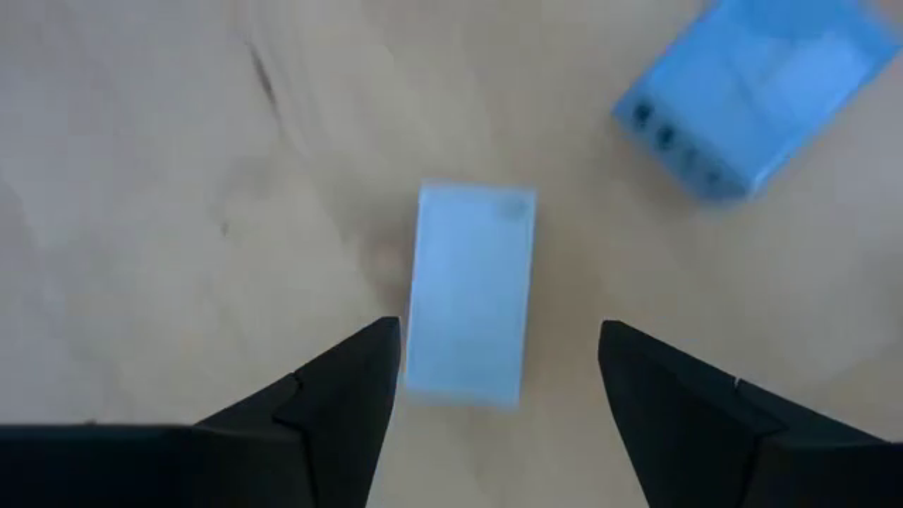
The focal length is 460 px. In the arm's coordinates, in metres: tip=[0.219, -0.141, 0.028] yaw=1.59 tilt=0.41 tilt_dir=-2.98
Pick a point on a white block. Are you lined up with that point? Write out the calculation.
White block: at (470, 294)
Spot straight below the gripper: (495, 329)
Error right in the picture ≈ -0.008 m
Error up in the picture ≈ 0.010 m
Picture right, in the arm's axes = (cos(yaw), sin(yaw)) = (cos(1.59), sin(1.59)) = (-0.019, 1.000)
Picture up, in the arm's axes = (-sin(yaw), cos(yaw)) = (-1.000, -0.019)
Move = error right · picture right + error up · picture up = -0.008 · (-0.019, 1.000) + 0.010 · (-1.000, -0.019) = (-0.010, -0.008) m
Goal = tip + move = (0.219, -0.141) + (-0.010, -0.008) = (0.209, -0.149) m
Distance to move = √((-0.010)² + (-0.008)²) = 0.013 m
Lined up (within 0.02 m)? 0.013 < 0.02, so yes
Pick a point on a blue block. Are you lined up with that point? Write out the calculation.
Blue block: at (745, 86)
Spot straight below the gripper: (495, 329)
Error right in the picture ≈ 0.065 m
Error up in the picture ≈ 0.064 m
Picture right, in the arm's axes = (cos(yaw), sin(yaw)) = (cos(1.59), sin(1.59)) = (-0.019, 1.000)
Picture up, in the arm's axes = (-sin(yaw), cos(yaw)) = (-1.000, -0.019)
Move = error right · picture right + error up · picture up = 0.065 · (-0.019, 1.000) + 0.064 · (-1.000, -0.019) = (-0.065, 0.064) m
Goal = tip + move = (0.219, -0.141) + (-0.065, 0.064) = (0.154, -0.077) m
Distance to move = √((-0.065)² + 0.064²) = 0.091 m
Lined up (within 0.02 m)? 0.091 ≥ 0.02, so no
